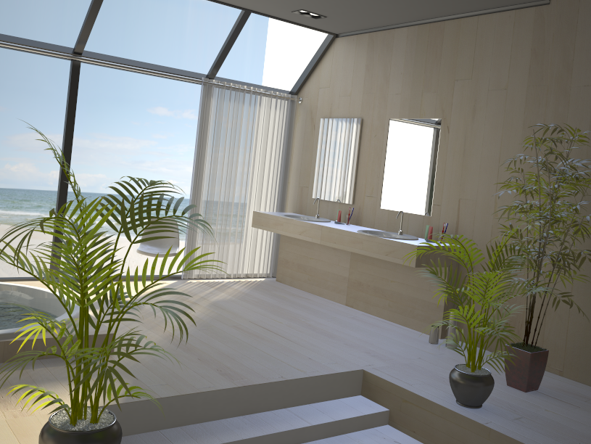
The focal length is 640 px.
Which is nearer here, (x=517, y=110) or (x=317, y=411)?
(x=317, y=411)

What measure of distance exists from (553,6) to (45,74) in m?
13.4

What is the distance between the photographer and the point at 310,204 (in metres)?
7.03

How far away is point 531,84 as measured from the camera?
4856 millimetres

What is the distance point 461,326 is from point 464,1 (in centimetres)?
265

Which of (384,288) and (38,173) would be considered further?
(38,173)

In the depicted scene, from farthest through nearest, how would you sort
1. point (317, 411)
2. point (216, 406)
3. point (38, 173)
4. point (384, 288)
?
point (38, 173) > point (384, 288) > point (317, 411) > point (216, 406)

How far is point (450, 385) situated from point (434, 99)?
2.76 meters

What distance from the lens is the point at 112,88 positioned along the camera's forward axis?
52.5 ft

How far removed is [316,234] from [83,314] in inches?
148

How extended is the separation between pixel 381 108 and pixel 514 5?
1.63 meters

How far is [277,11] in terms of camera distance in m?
6.05

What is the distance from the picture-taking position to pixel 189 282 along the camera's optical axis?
6673mm

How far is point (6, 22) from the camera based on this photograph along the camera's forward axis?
14.7m

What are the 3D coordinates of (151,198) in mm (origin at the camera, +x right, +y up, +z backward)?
(-587, 97, -2626)

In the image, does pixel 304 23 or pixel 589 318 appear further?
pixel 304 23

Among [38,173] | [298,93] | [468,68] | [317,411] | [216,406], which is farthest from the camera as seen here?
[38,173]

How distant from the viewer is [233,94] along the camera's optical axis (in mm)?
6731

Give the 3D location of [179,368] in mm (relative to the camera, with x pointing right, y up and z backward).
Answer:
(-698, -877, -3957)

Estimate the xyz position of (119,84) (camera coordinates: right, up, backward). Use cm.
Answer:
(-443, 346, -1606)

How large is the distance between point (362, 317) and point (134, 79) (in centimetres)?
1217

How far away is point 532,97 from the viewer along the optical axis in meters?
4.84

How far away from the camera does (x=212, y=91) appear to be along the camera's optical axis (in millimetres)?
6570
